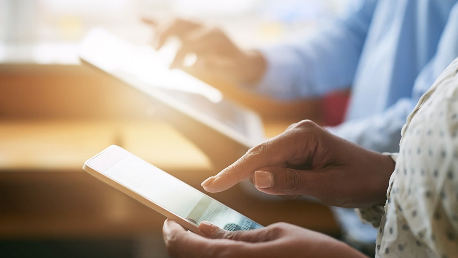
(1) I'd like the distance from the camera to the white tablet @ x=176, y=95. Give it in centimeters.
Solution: 65.3
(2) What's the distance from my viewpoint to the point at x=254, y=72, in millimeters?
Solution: 839
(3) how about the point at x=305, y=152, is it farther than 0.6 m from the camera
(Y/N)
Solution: N
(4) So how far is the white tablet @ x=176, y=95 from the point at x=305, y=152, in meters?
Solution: 0.224
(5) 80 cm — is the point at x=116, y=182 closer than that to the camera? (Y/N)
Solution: Y
